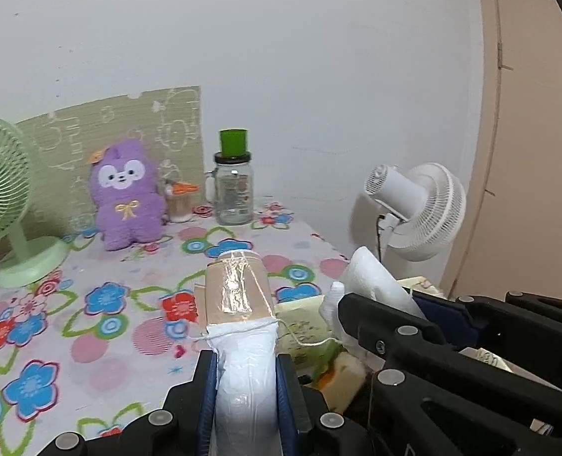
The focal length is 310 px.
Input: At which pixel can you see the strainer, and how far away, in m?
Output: I can't find the strainer in this picture.
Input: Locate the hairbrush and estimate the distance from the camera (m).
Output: I'd need a view that shows the hairbrush, and this one doesn't.
Input: The tabletop at <75, 332>: less than 0.1 meters from camera? Answer yes or no.
Output: No
